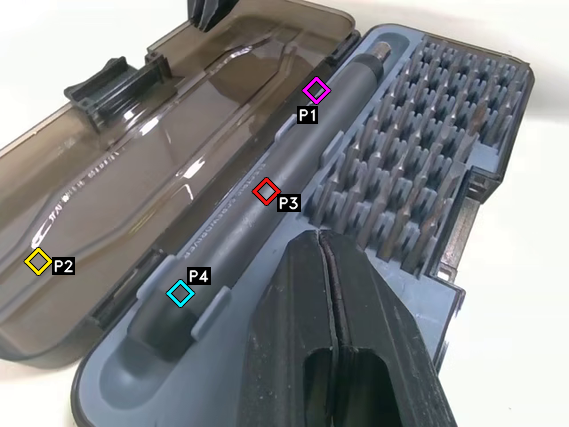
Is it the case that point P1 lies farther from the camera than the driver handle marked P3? Yes.
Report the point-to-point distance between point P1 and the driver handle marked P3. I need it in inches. 3.0 inches.
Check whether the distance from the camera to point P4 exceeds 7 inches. No.
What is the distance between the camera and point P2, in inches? 4.9 inches.
